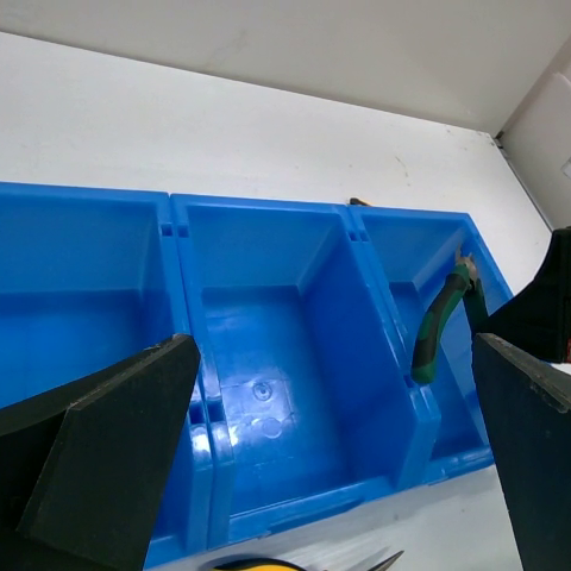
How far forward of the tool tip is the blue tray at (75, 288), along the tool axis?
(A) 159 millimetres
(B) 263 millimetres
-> (A)
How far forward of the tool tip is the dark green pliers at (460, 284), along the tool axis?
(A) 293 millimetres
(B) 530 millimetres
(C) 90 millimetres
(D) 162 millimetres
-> (D)
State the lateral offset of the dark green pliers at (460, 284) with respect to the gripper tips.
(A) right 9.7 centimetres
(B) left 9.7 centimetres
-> (A)
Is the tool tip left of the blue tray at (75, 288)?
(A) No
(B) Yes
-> (A)
